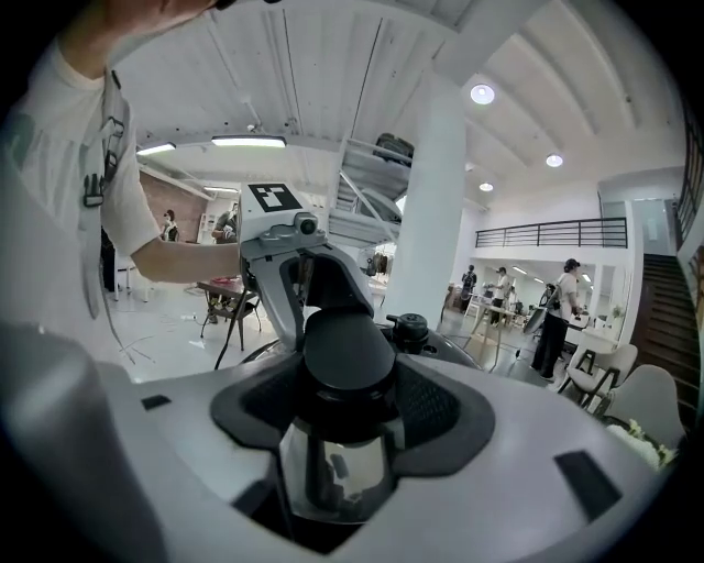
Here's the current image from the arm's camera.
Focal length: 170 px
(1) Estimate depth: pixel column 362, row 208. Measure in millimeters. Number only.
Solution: 1050
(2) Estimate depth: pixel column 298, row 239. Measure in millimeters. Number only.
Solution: 176
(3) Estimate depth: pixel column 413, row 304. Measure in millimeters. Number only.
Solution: 769
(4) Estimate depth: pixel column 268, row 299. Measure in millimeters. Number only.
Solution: 123
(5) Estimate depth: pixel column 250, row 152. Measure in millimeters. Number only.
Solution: 2650
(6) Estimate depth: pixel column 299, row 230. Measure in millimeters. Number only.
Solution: 175
